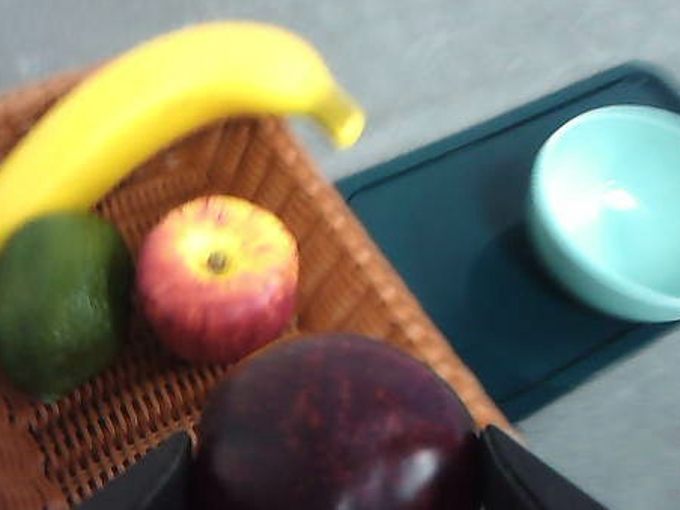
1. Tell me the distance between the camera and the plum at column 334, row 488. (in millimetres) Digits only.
101
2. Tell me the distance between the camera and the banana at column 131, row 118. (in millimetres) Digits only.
310
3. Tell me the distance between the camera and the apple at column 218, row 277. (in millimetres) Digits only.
274
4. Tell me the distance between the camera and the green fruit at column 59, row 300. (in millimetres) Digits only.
274
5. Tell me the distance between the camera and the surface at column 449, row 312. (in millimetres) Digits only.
361
